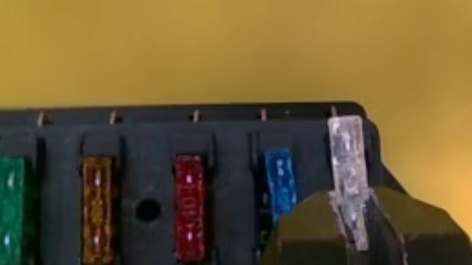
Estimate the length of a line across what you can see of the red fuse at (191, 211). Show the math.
Actual size ≈ 2.1 cm
Edges: (190, 155), (192, 263)
Apparent size = √((192 - 190)² + (263 - 155)²) = 108 px
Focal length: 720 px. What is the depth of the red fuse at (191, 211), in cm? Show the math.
Depth = focal length × actual size / apparent size = 720 × 2.1 / 108 = 14.0 cm
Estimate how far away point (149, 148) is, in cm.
14.2
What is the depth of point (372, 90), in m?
0.16
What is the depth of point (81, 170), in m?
0.14
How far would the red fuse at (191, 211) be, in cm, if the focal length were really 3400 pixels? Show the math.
Depth = focal length × actual size / apparent size = 3400 × 2.1 / 108 = 66.1 cm
